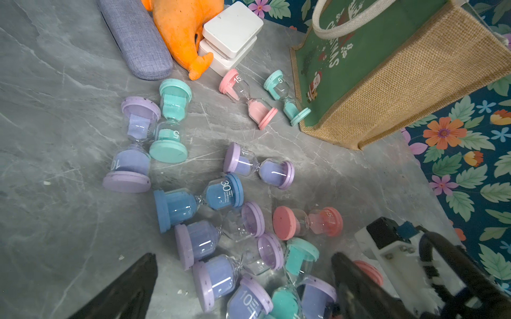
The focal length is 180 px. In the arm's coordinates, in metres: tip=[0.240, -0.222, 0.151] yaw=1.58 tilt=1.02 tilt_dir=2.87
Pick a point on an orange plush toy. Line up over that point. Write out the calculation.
Orange plush toy: at (180, 17)
Going straight down, the gripper lands at: (202, 261)
Gap right in the picture ~ -0.076 m
Gap up in the picture ~ 0.308 m
Picture right, in the arm's axes = (cos(yaw), sin(yaw)) = (cos(1.58), sin(1.58)) = (-0.009, 1.000)
Picture up, in the arm's axes = (-sin(yaw), cos(yaw)) = (-1.000, -0.009)
Move = gap right * picture right + gap up * picture up = -0.076 * (-0.009, 1.000) + 0.308 * (-1.000, -0.009) = (-0.307, -0.079) m
Target = tip + move = (0.240, -0.222) + (-0.307, -0.079) = (-0.067, -0.301) m
Distance to move = sqrt((-0.307)**2 + (-0.079)**2) = 0.317 m
Lined up to begin with (within 0.02 m)? 0.317 >= 0.02, so no
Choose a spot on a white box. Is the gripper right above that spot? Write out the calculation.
White box: at (233, 28)
Going straight down, the gripper lands at: (202, 261)
Gap right in the picture ~ 0.007 m
Gap up in the picture ~ 0.344 m
Picture right, in the arm's axes = (cos(yaw), sin(yaw)) = (cos(1.58), sin(1.58)) = (-0.009, 1.000)
Picture up, in the arm's axes = (-sin(yaw), cos(yaw)) = (-1.000, -0.009)
Move = gap right * picture right + gap up * picture up = 0.007 * (-0.009, 1.000) + 0.344 * (-1.000, -0.009) = (-0.344, 0.004) m
Target = tip + move = (0.240, -0.222) + (-0.344, 0.004) = (-0.104, -0.218) m
Distance to move = sqrt((-0.344)**2 + 0.004**2) = 0.344 m
Lined up (within 0.02 m)? 0.344 >= 0.02, so no
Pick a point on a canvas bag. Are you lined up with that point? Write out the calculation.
Canvas bag: at (414, 53)
Going straight down, the gripper lands at: (202, 261)
Gap right in the picture ~ 0.214 m
Gap up in the picture ~ 0.222 m
Picture right, in the arm's axes = (cos(yaw), sin(yaw)) = (cos(1.58), sin(1.58)) = (-0.009, 1.000)
Picture up, in the arm's axes = (-sin(yaw), cos(yaw)) = (-1.000, -0.009)
Move = gap right * picture right + gap up * picture up = 0.214 * (-0.009, 1.000) + 0.222 * (-1.000, -0.009) = (-0.224, 0.212) m
Target = tip + move = (0.240, -0.222) + (-0.224, 0.212) = (0.016, -0.010) m
Distance to move = sqrt((-0.224)**2 + 0.212**2) = 0.308 m
Lined up (within 0.02 m)? 0.308 >= 0.02, so no
